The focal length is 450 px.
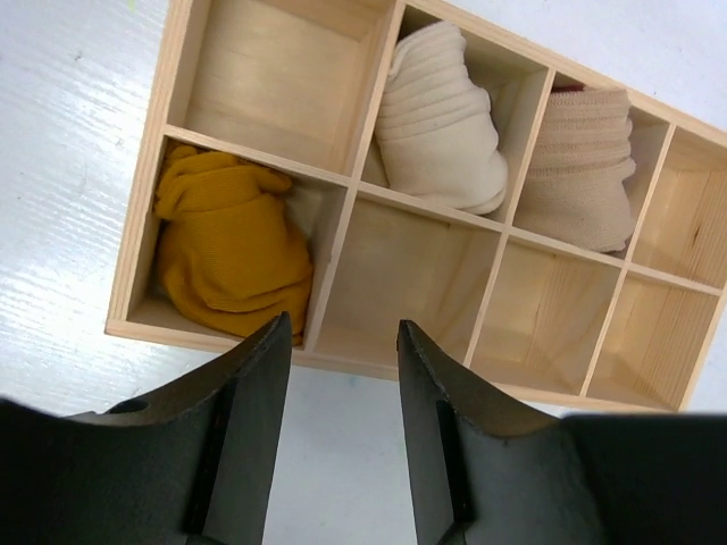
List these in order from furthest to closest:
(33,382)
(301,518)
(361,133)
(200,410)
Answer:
(301,518) → (33,382) → (361,133) → (200,410)

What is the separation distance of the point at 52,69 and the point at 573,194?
24.0cm

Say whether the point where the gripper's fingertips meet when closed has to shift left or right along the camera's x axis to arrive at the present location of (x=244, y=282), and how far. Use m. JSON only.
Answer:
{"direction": "left", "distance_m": 0.041}

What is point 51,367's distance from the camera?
0.697 ft

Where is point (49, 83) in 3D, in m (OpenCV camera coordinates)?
(-0.136, -0.084, 0.192)

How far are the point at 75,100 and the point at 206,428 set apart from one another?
19.2 centimetres

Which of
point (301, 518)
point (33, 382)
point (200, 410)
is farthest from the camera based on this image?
point (301, 518)

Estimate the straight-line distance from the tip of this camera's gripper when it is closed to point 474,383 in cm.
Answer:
6.5

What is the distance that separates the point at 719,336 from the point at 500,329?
0.192 m

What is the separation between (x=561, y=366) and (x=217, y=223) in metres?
0.200

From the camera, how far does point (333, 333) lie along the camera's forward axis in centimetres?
23.0

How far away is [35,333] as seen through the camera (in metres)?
0.208

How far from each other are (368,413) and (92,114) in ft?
0.686

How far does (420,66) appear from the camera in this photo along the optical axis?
0.183 m

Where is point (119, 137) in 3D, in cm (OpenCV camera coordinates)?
(-11.1, -6.3, 20.3)

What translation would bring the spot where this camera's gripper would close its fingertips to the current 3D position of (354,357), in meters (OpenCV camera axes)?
(0.003, 0.018, 0.048)

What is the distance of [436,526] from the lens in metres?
0.079

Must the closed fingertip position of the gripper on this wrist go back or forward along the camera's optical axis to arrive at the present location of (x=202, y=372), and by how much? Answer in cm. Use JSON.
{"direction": "back", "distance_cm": 5.4}

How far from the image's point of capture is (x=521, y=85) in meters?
0.205

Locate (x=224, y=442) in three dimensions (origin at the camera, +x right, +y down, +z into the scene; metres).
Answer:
(-0.024, 0.030, 0.079)

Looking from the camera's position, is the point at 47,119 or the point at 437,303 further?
the point at 437,303

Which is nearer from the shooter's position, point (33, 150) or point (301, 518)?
point (33, 150)

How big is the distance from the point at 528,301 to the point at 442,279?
0.217 ft

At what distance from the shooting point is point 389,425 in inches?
10.52

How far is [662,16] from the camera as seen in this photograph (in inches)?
10.46

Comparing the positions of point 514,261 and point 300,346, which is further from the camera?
point 514,261

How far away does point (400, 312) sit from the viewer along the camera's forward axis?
9.92 inches
